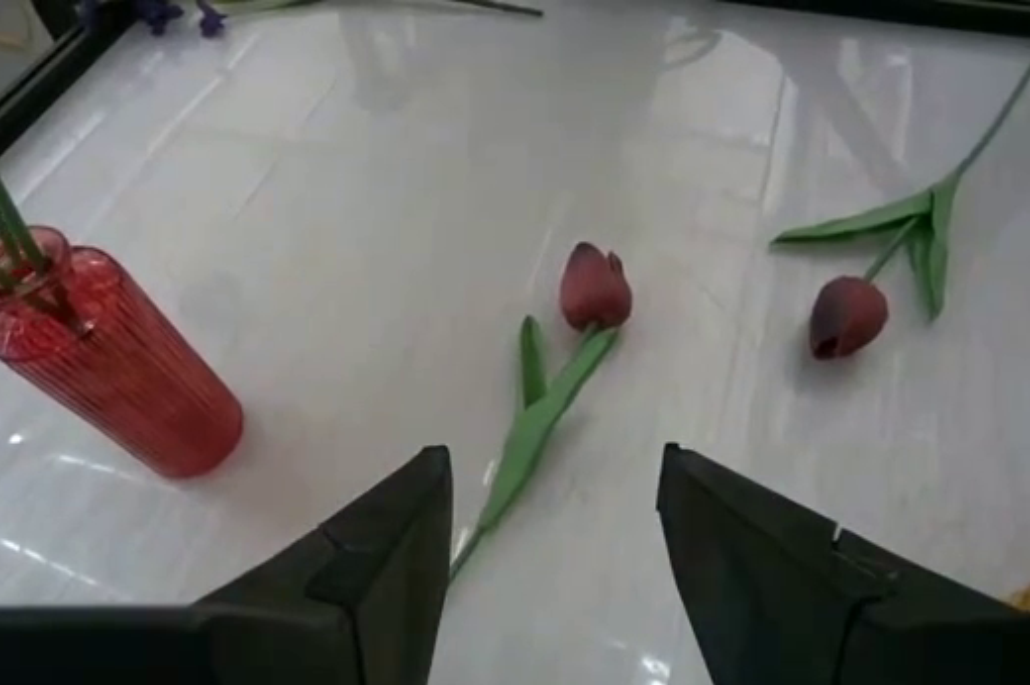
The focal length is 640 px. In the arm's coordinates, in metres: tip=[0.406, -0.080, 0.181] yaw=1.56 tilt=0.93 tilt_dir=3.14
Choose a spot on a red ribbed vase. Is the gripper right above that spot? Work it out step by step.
Red ribbed vase: at (111, 357)
Where the gripper would land: (531, 657)
Offset right in the picture ~ -0.159 m
Offset up in the picture ~ 0.089 m
Picture right, in the arm's axes = (cos(yaw), sin(yaw)) = (cos(1.56), sin(1.56)) = (0.011, 1.000)
Picture up, in the arm's axes = (-sin(yaw), cos(yaw)) = (-1.000, 0.011)
Move = offset right * picture right + offset up * picture up = -0.159 * (0.011, 1.000) + 0.089 * (-1.000, 0.011) = (-0.091, -0.158) m
Goal = tip + move = (0.406, -0.080) + (-0.091, -0.158) = (0.315, -0.238) m
Length of the move = sqrt((-0.091)**2 + (-0.158)**2) = 0.182 m
Lined up (within 0.02 m)? 0.182 >= 0.02, so no
